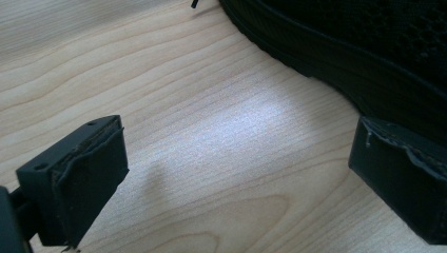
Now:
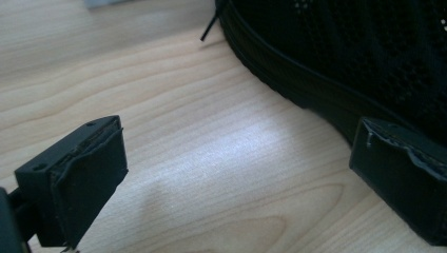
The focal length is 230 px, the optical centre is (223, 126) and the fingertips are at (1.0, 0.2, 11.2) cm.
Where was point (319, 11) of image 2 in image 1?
out of view
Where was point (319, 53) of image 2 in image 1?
[324, 9]
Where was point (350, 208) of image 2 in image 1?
[360, 183]
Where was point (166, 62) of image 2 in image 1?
[155, 35]
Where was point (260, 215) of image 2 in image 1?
[261, 194]
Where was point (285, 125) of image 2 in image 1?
[287, 97]
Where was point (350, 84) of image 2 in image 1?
[360, 44]
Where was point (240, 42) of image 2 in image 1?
[235, 6]
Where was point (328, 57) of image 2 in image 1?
[334, 13]
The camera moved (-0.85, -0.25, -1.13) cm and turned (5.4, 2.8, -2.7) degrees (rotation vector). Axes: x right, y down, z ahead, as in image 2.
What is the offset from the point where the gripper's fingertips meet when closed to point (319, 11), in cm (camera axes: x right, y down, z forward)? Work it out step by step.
Match in image 1: out of view, so can't triangulate
Depth by eye: about 11.6 cm
Right of the camera = (x - centre x) * depth / focal length = (319 - 223) * 11.6 / 230 = 4.8 cm
Down from the camera = (y - centre y) * depth / focal length = (11 - 126) * 11.6 / 230 = -5.8 cm
From the fingertips = (right, down, depth) - fingertips = (4.8, -5.8, 11.6) - (1.0, 0.2, 11.2) = (3.8, -6.0, 0.4) cm
If I closed now, would that point be between the fingertips? no
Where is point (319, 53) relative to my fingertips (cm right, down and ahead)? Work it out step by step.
Match in image 1: (324, 9)
Lens distortion: small
With the camera's turn undone = (324, 9) rotated by (-5.4, -2.8, 2.7) degrees = (312, 41)
Parallax in y = 41 - 53 = -12 px
Pixels from centre = 41 - 126 = -85 px
Depth = (focal length * move down - pixels from centre * move ahead) / parallax = (230 * (-0.25) - (-85) * (-1.13)) / (-12) = (-57.5 - 96.05) / (-12) = -153.55 / (-12) = 12.8 cm
Right of the camera = (x - centre x) * depth / focal length = (319 - 223) * 12.8 / 230 = 5.3 cm
Down from the camera = (y - centre y) * depth / focal length = (53 - 126) * 12.8 / 230 = -4.1 cm
From the fingertips = (right, down, depth) - fingertips = (5.3, -4.1, 12.8) - (1.0, 0.2, 11.2) = (4.3, -4.3, 1.6) cm
If I closed now, would that point be between the fingertips? no
